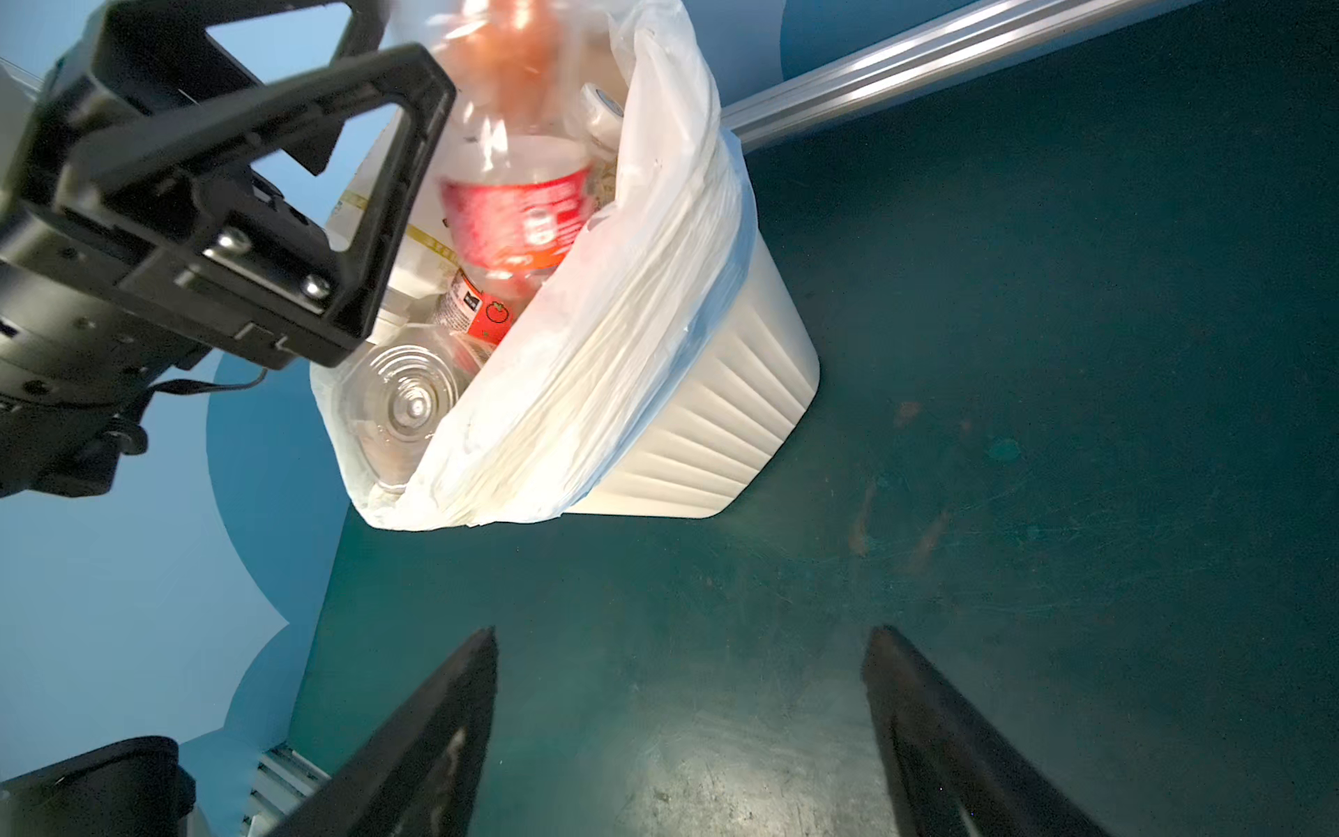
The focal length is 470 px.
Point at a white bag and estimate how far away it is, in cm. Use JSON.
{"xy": [602, 347], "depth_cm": 18.7}
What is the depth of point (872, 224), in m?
0.443
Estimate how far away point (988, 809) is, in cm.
6.0
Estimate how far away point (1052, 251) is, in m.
0.363
